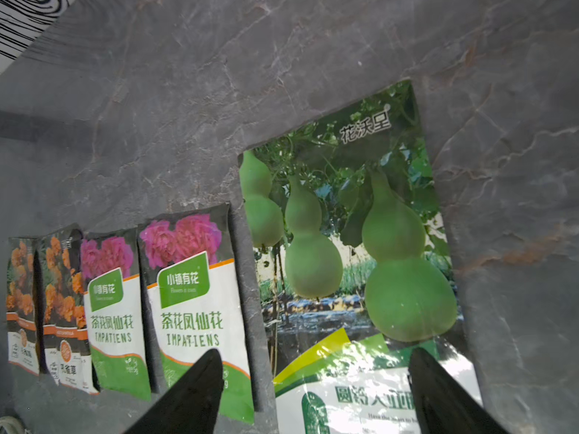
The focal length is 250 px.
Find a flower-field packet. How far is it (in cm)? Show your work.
Pixel: (109, 253)
Opposite edges: (107, 233), (121, 391)
Span in pixels = √((121 - 107)² + (391 - 233)²) = 159 px
Physical span ≈ 14.9 cm
Depth = focal length × physical span / span in pixels = 250 × 14.9 / 159 = 23.4 cm
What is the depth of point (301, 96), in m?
0.154
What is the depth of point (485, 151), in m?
0.114
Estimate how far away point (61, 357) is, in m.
0.295
